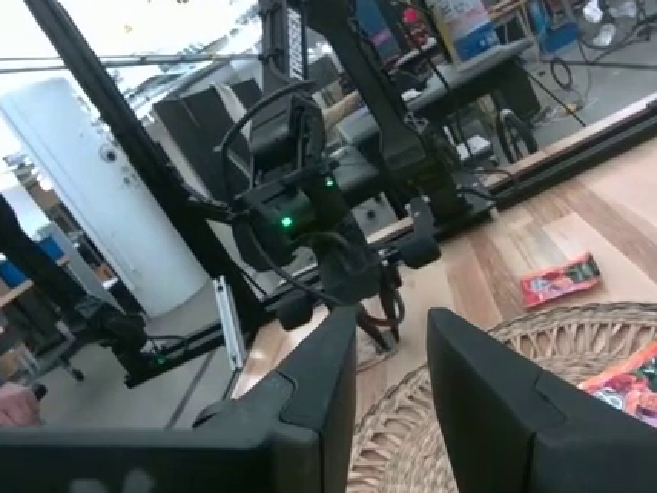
How far is the surface at (x=458, y=304) from me, looking through this camera?

22.2 inches

Give me the depth of the surface at (x=475, y=355).

3.2 inches

Of the surface at (x=189, y=120) and the surface at (x=392, y=453), which one is farther from the camera?

the surface at (x=189, y=120)

What is the direct line distance between the surface at (x=458, y=304) and the surface at (x=597, y=140)?

14.5 inches

Figure out whether the surface at (x=597, y=140) or the surface at (x=516, y=475) is nearer the camera.

the surface at (x=516, y=475)

Range to the surface at (x=496, y=268)?

23.2 inches

